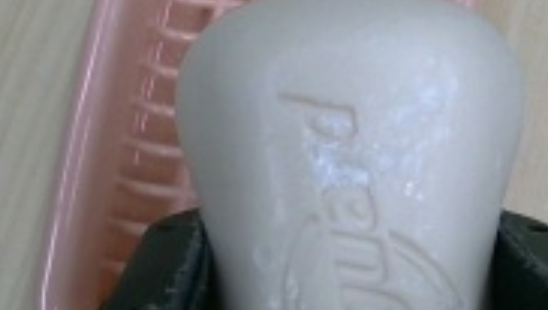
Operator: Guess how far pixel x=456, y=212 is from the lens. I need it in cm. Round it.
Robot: About 8 centimetres.
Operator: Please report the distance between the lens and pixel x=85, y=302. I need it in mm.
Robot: About 142 millimetres.
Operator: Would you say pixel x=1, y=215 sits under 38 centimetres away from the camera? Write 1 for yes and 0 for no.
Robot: 1
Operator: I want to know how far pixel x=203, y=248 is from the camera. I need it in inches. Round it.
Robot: About 3 inches.
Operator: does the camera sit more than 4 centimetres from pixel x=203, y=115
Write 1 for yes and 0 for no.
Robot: 1
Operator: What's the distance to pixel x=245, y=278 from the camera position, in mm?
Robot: About 75 millimetres.
